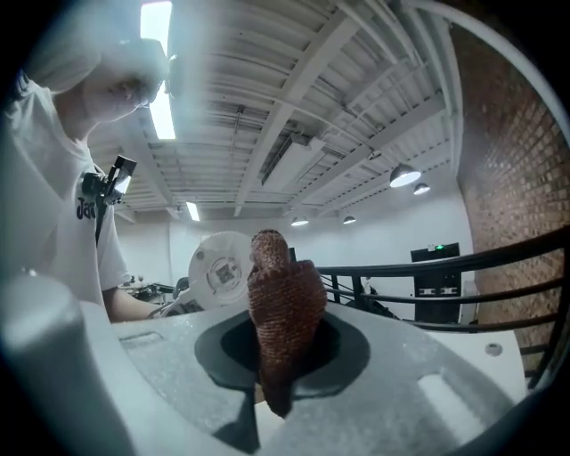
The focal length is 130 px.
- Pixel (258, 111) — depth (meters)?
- 1.42 metres or so.
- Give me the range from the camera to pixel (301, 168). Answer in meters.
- The camera is 2.39 metres from pixel (301, 168).
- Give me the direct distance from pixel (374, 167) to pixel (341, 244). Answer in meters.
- Straight line: 4.18 metres.
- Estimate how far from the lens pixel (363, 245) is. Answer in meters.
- 5.65 metres.
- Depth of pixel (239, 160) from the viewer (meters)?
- Close to 2.33 metres.
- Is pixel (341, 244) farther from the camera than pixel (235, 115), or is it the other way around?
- Probably pixel (341, 244).
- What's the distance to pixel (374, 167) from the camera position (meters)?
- 3.16 metres, roughly.
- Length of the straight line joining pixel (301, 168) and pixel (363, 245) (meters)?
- approx 4.97 metres
